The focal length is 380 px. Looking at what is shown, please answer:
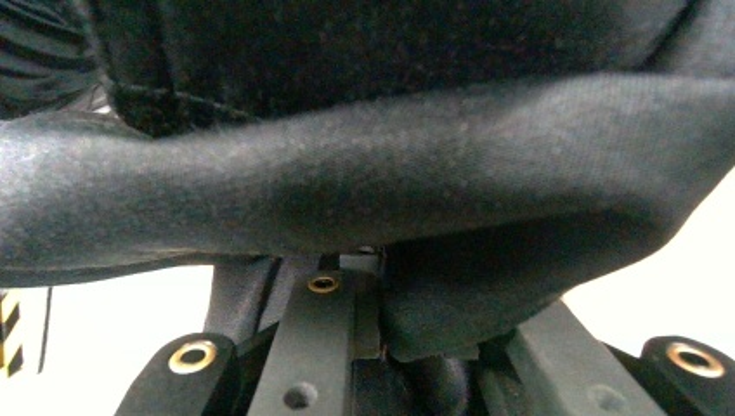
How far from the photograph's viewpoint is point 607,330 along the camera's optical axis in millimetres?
354

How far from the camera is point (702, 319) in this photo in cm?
34.8

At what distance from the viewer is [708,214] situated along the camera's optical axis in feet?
1.35

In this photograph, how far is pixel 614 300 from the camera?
14.62 inches

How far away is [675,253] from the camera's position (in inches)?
15.34

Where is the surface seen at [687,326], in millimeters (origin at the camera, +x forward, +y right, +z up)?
(346, 297, -110)

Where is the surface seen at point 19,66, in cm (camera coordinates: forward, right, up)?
(162.8, -151.2, 61.6)

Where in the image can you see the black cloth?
(364, 200)

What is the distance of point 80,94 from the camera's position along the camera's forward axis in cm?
191.7

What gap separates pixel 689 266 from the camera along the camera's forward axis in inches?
14.96

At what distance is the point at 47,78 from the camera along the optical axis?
174.4 cm
